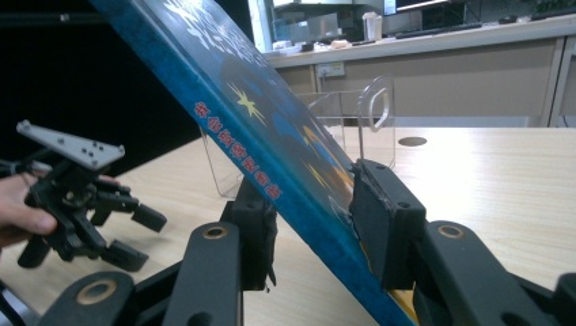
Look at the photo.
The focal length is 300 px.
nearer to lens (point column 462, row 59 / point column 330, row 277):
Point column 330, row 277
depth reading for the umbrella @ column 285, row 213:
No umbrella in view
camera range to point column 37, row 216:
0.27 m
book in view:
YES
